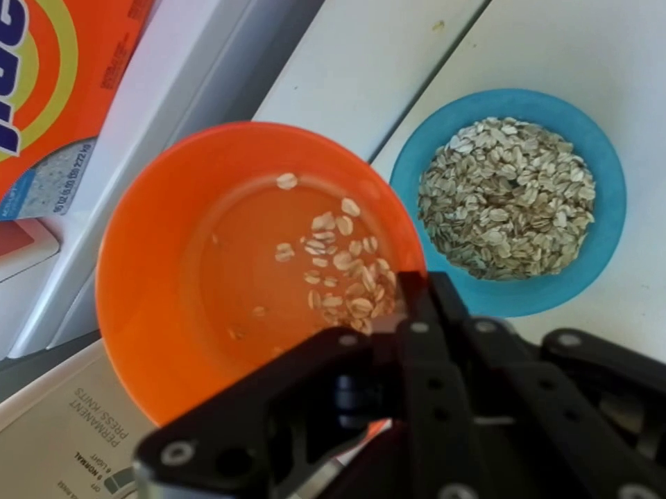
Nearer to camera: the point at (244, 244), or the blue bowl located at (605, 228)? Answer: the point at (244, 244)
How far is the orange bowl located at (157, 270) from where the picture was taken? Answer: approximately 196 mm
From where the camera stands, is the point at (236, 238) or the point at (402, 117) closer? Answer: the point at (236, 238)
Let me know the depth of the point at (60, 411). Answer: approximately 331 mm
